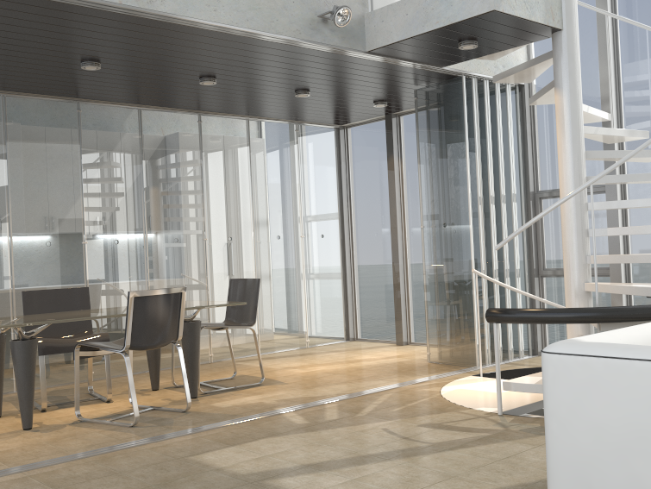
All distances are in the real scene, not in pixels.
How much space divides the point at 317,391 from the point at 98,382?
234 cm

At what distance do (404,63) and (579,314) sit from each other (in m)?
2.79

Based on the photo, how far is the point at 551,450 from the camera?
2991 mm

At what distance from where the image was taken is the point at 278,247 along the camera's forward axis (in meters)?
8.89

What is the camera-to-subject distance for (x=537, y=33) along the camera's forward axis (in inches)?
226

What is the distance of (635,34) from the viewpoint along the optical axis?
22.1ft

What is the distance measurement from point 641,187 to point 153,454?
15.6ft

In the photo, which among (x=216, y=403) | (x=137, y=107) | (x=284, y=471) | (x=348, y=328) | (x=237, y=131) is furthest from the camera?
(x=348, y=328)

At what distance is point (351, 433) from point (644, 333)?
202 cm

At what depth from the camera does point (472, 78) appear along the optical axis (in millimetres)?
7024

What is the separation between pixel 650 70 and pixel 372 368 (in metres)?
3.67

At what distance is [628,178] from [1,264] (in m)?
5.35

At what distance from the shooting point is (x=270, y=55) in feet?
19.9

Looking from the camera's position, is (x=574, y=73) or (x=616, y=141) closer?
(x=574, y=73)

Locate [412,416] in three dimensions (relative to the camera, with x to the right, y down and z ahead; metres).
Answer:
(0.58, 1.15, 5.06)

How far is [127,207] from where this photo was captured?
7.69 meters

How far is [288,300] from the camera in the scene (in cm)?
893

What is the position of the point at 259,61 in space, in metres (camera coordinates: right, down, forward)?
(-0.54, -1.48, 6.23)

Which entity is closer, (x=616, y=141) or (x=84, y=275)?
(x=616, y=141)

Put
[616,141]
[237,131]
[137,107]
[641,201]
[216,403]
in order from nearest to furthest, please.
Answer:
1. [641,201]
2. [216,403]
3. [616,141]
4. [137,107]
5. [237,131]

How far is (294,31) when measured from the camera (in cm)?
560

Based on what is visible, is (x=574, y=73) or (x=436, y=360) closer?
(x=574, y=73)

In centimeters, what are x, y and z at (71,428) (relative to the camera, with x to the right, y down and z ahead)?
(-174, 126, 530)
